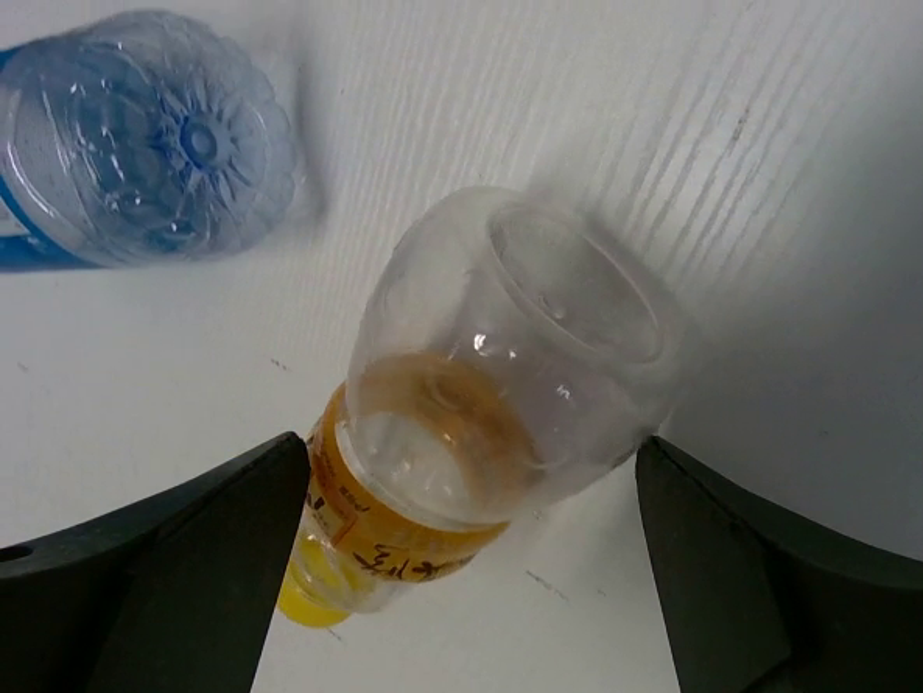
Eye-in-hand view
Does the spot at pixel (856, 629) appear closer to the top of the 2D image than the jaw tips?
No.
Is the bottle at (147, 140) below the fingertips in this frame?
No.
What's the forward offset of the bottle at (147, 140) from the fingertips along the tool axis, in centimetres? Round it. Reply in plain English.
6 cm from the fingertips.
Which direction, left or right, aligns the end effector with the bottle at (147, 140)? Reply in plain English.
Should be left.
